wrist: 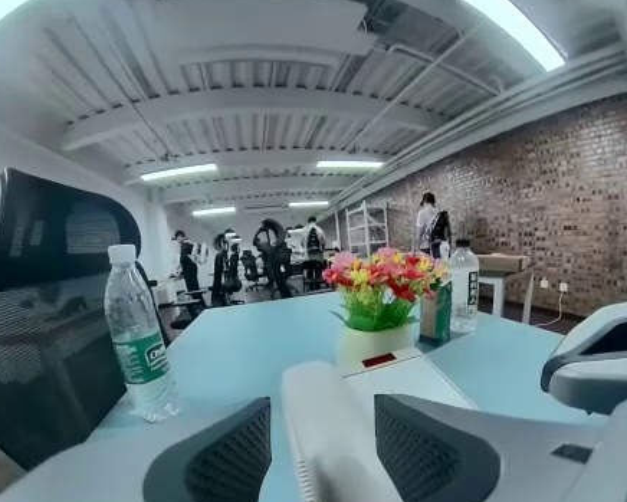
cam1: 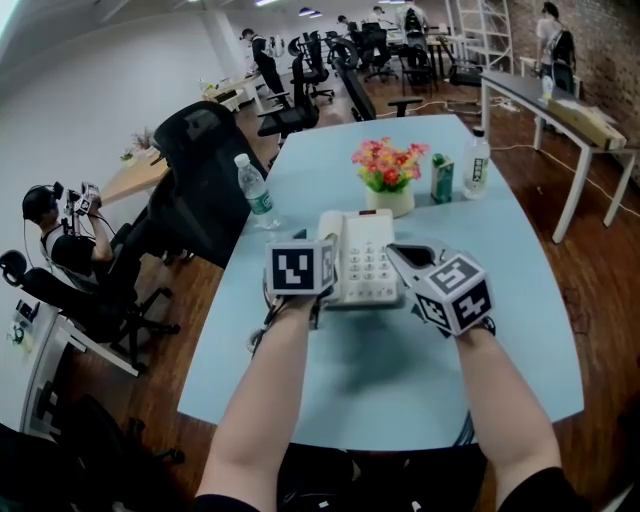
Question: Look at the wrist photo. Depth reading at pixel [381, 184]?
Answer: approximately 5.07 m

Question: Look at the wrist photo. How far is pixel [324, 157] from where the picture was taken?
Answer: approximately 4.48 m

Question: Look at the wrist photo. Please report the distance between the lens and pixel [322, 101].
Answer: approximately 2.67 m

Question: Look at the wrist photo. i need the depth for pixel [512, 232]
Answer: approximately 2.53 m

